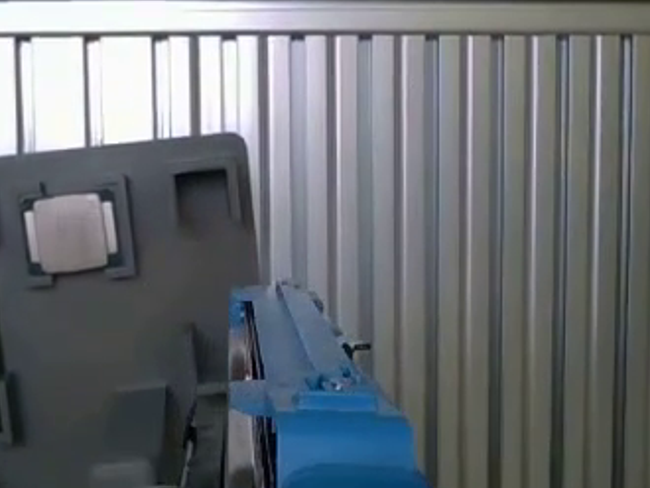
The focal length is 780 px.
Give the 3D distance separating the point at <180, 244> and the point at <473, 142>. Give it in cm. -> 18.5 centimetres
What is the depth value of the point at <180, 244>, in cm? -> 44.1 centimetres
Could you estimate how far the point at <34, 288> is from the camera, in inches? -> 16.8 inches
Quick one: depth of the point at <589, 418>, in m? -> 0.505 metres
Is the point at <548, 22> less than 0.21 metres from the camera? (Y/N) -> N
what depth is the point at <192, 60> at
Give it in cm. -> 44.2 centimetres
